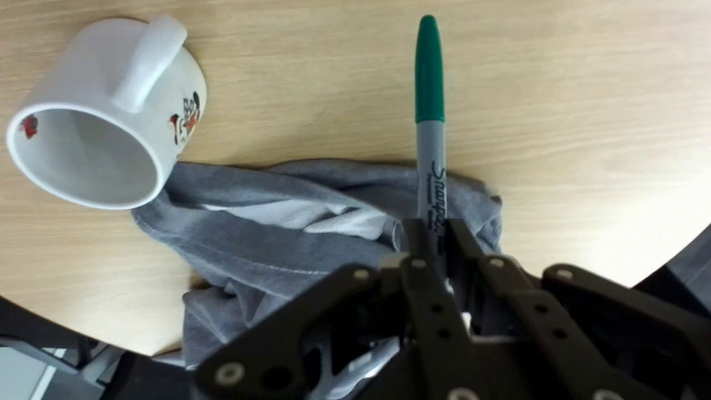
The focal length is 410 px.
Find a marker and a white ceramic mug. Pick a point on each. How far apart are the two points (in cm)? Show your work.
Marker: at (433, 153), depth ≈ 16.6 cm
White ceramic mug: at (114, 153), depth ≈ 30.5 cm
Difference across the image ≈ 21.3 cm
Depth difference = 30.5 - 16.6 = 13.9 cm
Distance = √(difference across the image² + depth difference²) = √(21.3² + 13.9²) = 25.4 cm
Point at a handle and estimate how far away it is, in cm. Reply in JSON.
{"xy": [159, 45], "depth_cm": 24.4}
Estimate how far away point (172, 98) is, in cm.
27.9
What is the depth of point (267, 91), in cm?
34.1
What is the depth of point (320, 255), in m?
0.438
